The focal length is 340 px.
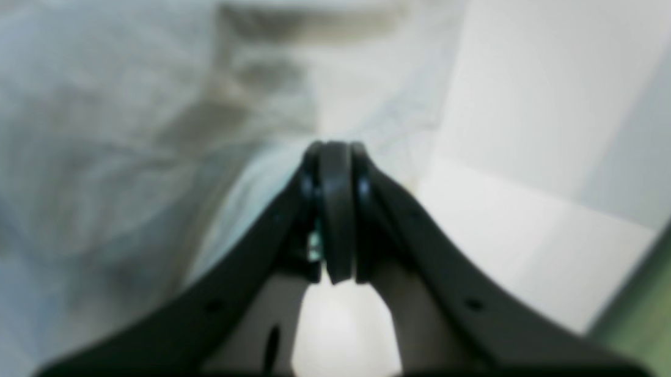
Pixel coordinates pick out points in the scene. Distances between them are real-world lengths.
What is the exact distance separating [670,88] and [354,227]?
0.252 meters

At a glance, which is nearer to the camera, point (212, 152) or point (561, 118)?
point (212, 152)

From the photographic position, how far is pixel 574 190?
198 mm

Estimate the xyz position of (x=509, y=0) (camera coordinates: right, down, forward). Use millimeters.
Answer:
(80, -86, 150)

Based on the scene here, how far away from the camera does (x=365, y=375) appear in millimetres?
173

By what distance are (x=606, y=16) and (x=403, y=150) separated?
139mm

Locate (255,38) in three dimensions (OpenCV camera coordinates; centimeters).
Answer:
(-2.8, -5.3, 11.9)

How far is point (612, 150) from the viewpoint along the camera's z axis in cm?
20.1

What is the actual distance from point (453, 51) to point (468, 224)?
0.085 m

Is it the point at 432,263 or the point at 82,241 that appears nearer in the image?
the point at 432,263

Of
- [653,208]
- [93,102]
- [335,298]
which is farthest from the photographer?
[653,208]

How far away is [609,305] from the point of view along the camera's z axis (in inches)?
9.71

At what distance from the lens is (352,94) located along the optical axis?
13.6cm

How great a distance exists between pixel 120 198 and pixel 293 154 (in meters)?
0.063

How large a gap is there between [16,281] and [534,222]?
236mm

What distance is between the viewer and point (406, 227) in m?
0.079

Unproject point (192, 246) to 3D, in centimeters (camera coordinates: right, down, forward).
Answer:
(-5.3, 2.2, 12.6)

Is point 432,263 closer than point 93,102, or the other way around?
point 432,263

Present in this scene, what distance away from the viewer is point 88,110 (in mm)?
112

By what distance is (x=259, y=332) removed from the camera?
65mm

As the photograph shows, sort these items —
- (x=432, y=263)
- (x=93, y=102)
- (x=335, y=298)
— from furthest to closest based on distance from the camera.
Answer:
(x=335, y=298) > (x=93, y=102) > (x=432, y=263)

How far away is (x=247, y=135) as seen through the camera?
12.9 centimetres

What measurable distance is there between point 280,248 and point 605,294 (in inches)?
10.93
